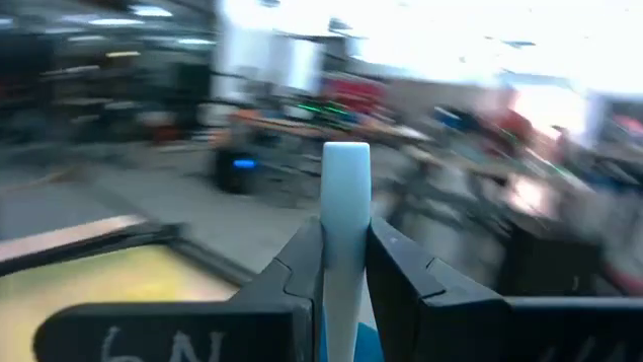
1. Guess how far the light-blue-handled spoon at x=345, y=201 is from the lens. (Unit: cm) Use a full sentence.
From where the picture was taken, the light-blue-handled spoon at x=345, y=201 is about 10.0 cm away.
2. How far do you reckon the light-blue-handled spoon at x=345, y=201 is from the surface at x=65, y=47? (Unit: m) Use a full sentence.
The distance separating the light-blue-handled spoon at x=345, y=201 and the surface at x=65, y=47 is roughly 5.112 m.
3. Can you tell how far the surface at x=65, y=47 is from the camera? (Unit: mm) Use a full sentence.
Looking through the camera, the surface at x=65, y=47 is about 3857 mm away.
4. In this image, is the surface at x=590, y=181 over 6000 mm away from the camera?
no
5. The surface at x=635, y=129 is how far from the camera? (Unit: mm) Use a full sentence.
In camera coordinates, the surface at x=635, y=129 has a depth of 3590 mm.
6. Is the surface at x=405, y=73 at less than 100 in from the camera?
no
